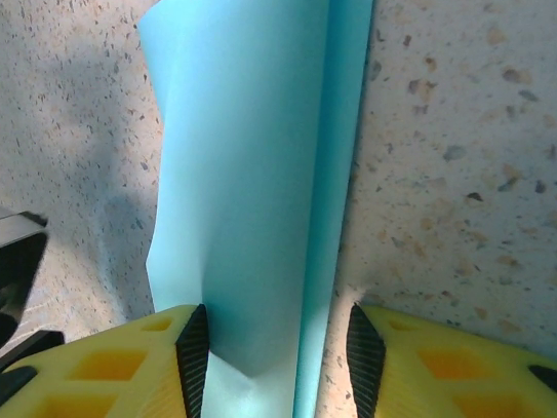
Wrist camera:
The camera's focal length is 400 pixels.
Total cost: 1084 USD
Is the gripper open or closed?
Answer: The gripper is open.
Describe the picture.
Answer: A folded, light blue sheet that looks like paper lies on a speckled surface, with a yellow gripper's black-tipped fingers at the bottom edge.
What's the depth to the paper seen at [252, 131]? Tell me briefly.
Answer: Roughly 84 mm.
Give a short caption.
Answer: Folded blue sheet below gripper fingers
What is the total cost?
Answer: 1084 USD
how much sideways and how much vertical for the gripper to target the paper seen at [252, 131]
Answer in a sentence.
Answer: Correction is 6 mm to the left and 43 mm up.
